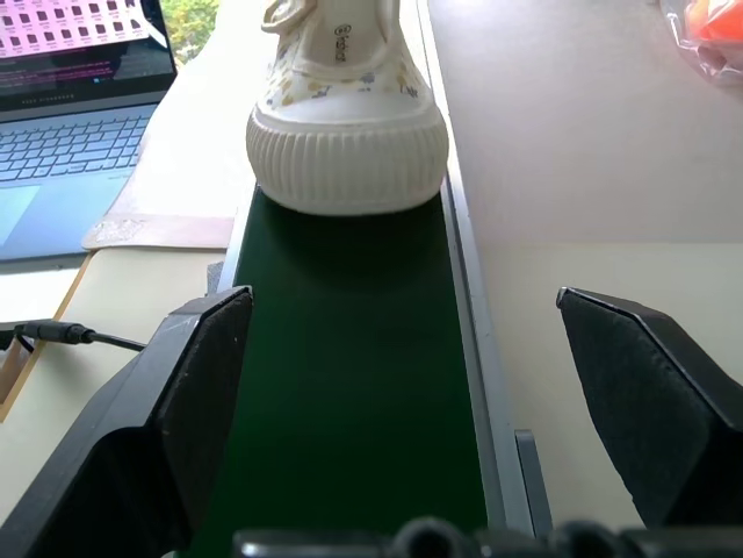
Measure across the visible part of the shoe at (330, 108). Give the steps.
True span ≈ 8.0 cm
Opposite edges: (253, 108), (438, 108)
Span in pixels = 438 − 253 = 185 px
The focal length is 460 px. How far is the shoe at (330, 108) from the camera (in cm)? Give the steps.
Distance = focal length × true span / span in pixels = 460 × 8.0 / 185 = 19.9 cm
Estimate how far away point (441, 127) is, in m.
0.19
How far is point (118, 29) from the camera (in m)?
0.41
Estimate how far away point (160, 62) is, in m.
0.42
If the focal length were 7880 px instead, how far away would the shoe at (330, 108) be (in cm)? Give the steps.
Distance = focal length × true span / span in pixels = 7880 × 8.0 / 185 = 340.8 cm
